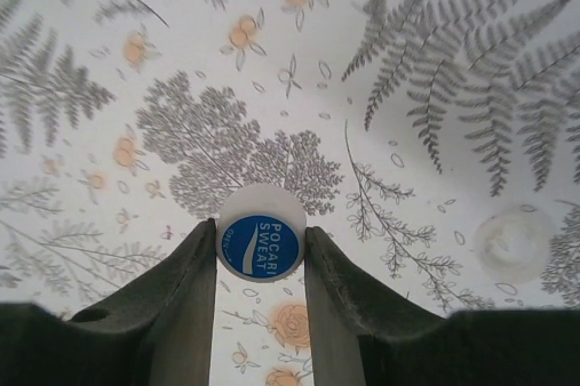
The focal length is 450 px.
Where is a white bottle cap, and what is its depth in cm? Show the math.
Pixel: (261, 224)
Opposite edges: (257, 281), (265, 184)
Span in the image = √((265 − 257)² + (281 − 184)²) = 97 px
True span ≈ 2.9 cm
Depth = focal length × true span / span in the image = 450 × 2.9 / 97 = 13.5 cm
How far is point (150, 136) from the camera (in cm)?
25.7
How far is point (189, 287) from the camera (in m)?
0.093
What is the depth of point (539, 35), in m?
0.208
